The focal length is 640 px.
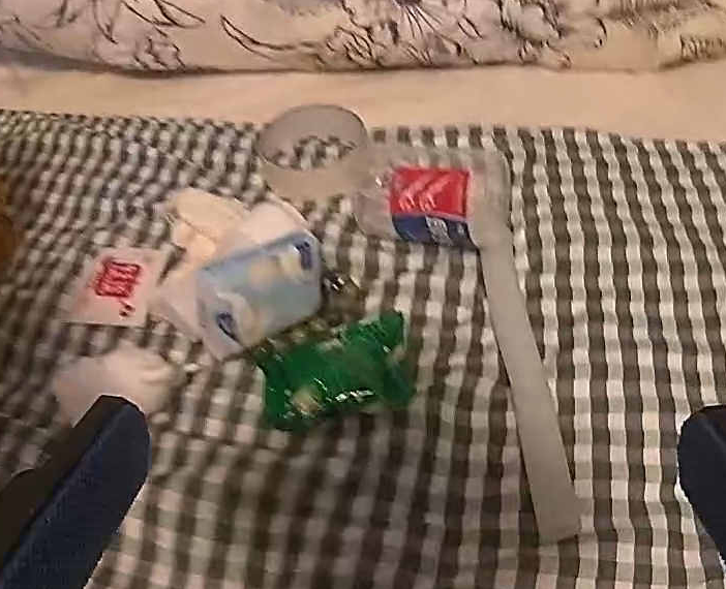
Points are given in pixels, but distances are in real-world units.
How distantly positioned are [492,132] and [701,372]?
24.4 centimetres

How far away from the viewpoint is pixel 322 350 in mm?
360

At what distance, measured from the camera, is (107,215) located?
46.0 centimetres

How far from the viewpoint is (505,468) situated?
317 mm

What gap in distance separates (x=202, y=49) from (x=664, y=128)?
1.381 ft

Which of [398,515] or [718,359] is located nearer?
[398,515]

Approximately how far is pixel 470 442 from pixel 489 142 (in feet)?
0.798

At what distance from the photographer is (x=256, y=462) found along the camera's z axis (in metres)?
0.319

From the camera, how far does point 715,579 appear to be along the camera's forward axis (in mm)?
255

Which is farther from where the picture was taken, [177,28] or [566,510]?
[177,28]

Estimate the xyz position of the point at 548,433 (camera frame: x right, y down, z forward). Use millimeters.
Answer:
(96, 75, 322)

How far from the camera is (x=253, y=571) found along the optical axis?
0.285m

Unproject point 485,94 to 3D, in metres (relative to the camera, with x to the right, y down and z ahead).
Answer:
(0.107, -0.175, 0.534)

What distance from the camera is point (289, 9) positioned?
1.702 ft

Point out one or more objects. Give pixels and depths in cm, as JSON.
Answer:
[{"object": "long white tube", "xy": [532, 385], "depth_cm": 34.3}, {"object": "blue-and-white tissue pack", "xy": [258, 287], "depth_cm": 34.0}, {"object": "green foil packet", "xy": [335, 370], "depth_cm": 34.4}]

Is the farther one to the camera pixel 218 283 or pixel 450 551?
pixel 218 283

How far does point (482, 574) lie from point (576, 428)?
98mm

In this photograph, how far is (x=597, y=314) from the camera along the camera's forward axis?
36.8 cm
